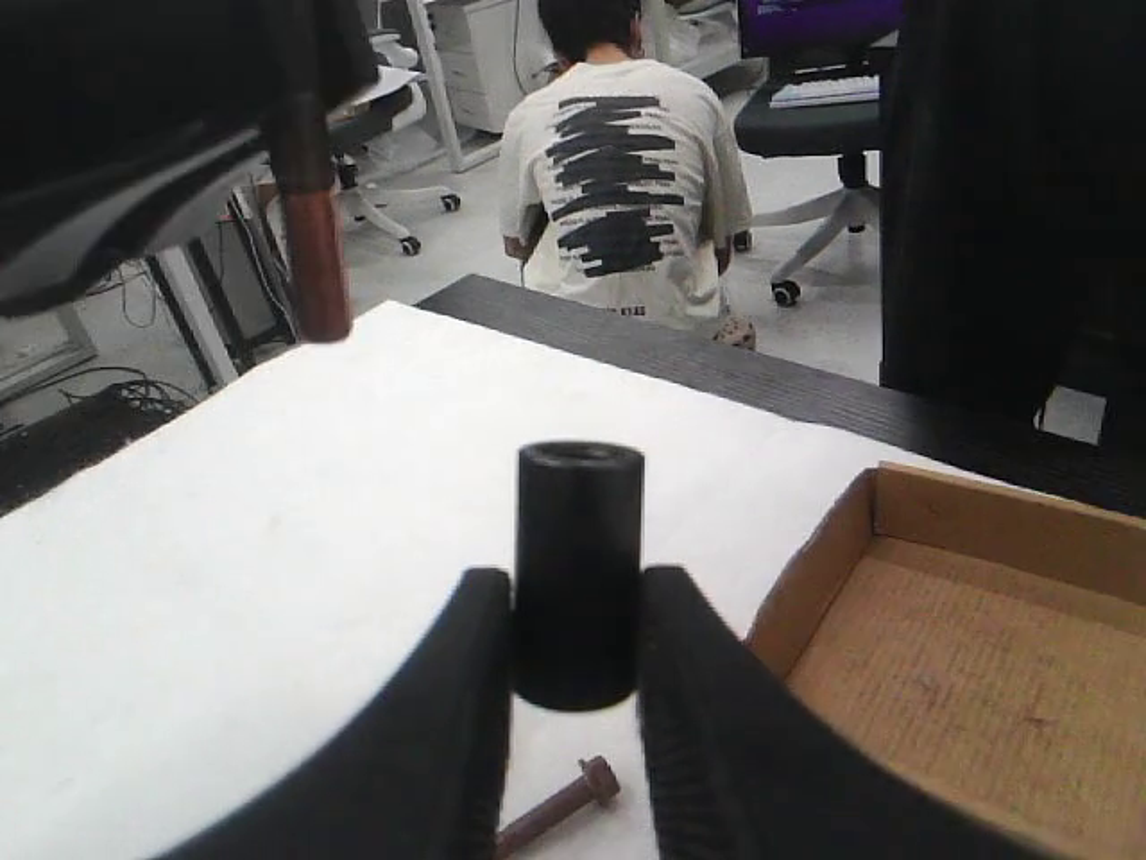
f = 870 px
- Longest side of the sleeve at pixel [579, 520] — how long?
[A] 0.16 meters [B] 0.03 meters [C] 0.07 meters
- B
- Is the sleeve at pixel [579, 520]'s width under 0.03 meters?
[A] Yes [B] No
- A
- From this vantage point, how far off is the sleeve at pixel [579, 520]?
[A] 0.06 meters [B] 0.04 meters [C] 0.11 meters
- C
